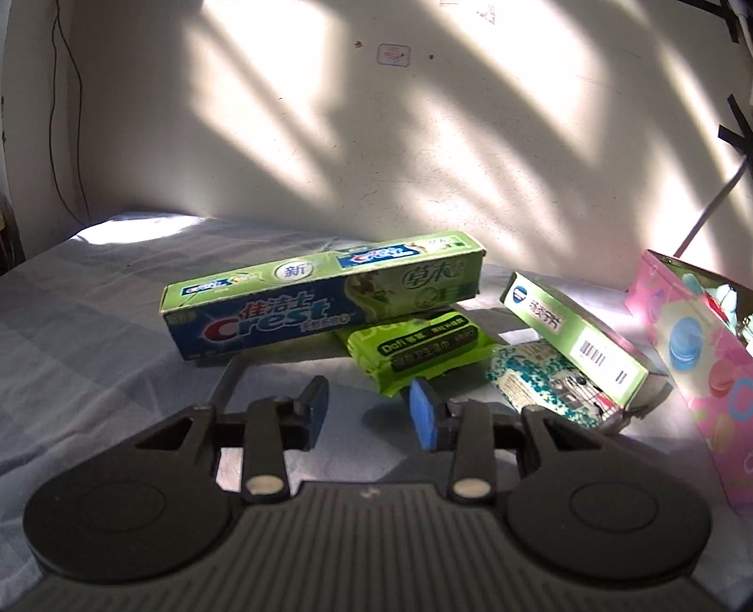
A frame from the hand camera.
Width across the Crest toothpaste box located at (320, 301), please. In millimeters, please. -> Around 49 mm, I'd say.
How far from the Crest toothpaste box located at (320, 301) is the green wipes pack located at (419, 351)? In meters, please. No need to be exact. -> 0.06 m or so.
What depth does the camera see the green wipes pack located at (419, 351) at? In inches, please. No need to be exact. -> Estimated at 8 in.
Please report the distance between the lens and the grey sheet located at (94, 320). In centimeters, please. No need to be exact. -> The grey sheet located at (94, 320) sits about 22 cm away.
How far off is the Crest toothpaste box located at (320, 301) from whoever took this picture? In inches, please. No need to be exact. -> About 8 in from the camera.
